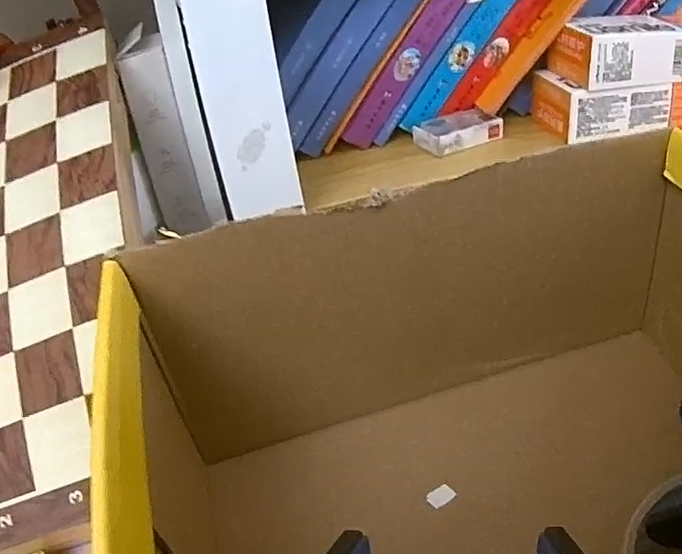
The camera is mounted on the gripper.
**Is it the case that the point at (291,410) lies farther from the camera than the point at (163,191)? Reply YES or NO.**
NO

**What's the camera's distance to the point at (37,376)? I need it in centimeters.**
Somewhere near 24.7 cm.

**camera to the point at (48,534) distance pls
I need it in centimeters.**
The camera is 22.1 cm from the point at (48,534).

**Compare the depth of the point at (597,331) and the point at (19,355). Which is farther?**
Farther: the point at (597,331)

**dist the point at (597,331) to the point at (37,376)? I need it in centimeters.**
Looks like 26.4 cm.

